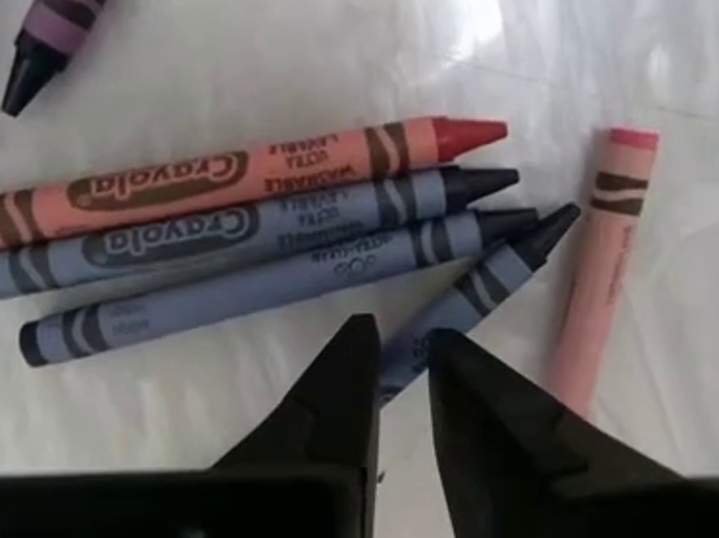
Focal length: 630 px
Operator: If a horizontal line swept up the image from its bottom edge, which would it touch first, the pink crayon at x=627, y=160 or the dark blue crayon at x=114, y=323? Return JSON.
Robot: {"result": "the dark blue crayon"}
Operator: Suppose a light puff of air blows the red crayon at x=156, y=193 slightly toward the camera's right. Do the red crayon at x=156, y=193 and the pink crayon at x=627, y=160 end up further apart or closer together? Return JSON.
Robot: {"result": "closer together"}
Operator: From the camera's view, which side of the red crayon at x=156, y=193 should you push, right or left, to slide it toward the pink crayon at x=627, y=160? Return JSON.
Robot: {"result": "left"}
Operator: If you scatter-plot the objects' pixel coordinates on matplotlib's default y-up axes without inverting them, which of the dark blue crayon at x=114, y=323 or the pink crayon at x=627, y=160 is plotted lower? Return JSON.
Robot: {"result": "the pink crayon"}
